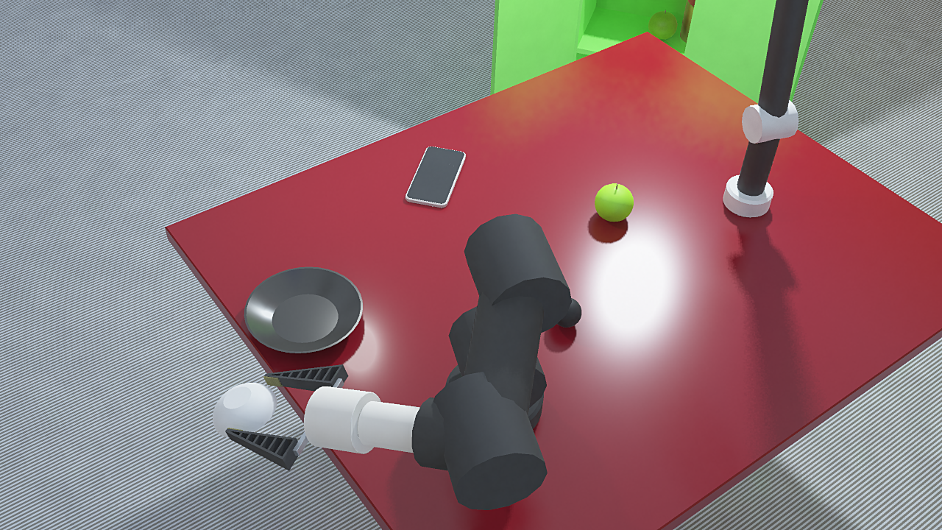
Input: Measured from the camera, is the spot at (280, 411) farther than the plate located at (303, 310)? Return a boolean.
Output: True
Input: What distance is the phone located at (436, 177) from the camera at? In m, please. Leave out the unit.
Output: 1.63
Input: Please compute the straight-line distance between the bowl located at (244, 408) and the spot at (682, 461). In m, please. Leave out the unit.
Output: 0.55
